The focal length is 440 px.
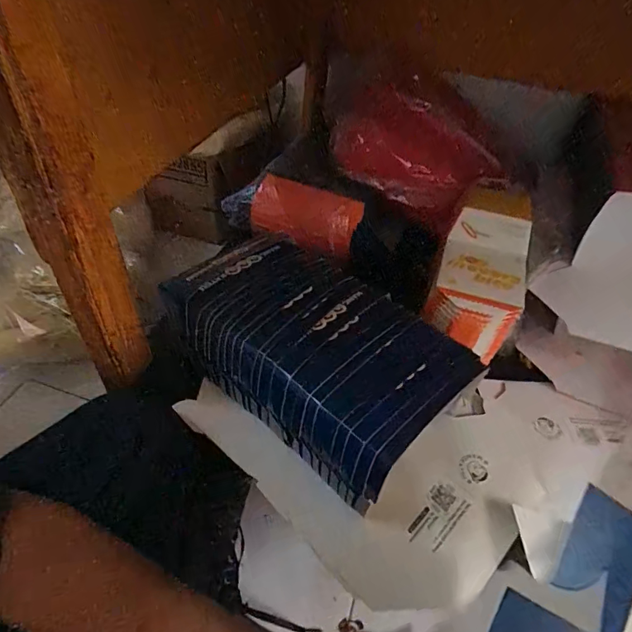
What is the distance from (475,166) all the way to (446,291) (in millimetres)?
234

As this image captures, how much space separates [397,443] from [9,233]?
884mm

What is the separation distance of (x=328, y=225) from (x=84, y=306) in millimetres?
385

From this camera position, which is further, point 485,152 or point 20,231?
point 20,231

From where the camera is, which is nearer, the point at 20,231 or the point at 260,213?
the point at 260,213

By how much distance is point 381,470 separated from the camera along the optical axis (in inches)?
15.46

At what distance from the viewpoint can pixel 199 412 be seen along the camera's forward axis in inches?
21.52

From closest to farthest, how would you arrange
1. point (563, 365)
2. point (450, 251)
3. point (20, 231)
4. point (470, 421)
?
point (470, 421) → point (450, 251) → point (563, 365) → point (20, 231)

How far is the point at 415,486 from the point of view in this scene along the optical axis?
480 millimetres

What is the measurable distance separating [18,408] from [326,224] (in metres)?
0.613

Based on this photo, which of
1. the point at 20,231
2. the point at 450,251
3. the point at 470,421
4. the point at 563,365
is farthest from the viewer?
the point at 20,231

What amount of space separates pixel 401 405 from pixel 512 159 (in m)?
0.420

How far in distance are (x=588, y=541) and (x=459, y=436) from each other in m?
0.301

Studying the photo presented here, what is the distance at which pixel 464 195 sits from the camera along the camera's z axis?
2.271 ft

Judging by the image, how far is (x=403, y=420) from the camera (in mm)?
404

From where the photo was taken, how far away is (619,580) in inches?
8.64

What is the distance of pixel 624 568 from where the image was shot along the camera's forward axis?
0.724 feet

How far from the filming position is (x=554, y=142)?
0.602 metres

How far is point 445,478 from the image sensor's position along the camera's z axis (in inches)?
19.50

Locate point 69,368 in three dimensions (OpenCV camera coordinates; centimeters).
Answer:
(-41.1, 8.8, 74.0)

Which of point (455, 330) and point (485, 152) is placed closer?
point (455, 330)

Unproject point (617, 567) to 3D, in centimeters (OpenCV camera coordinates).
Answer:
(15.1, 12.6, 22.2)

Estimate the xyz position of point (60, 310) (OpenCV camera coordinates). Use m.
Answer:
(-0.409, -0.008, 0.709)
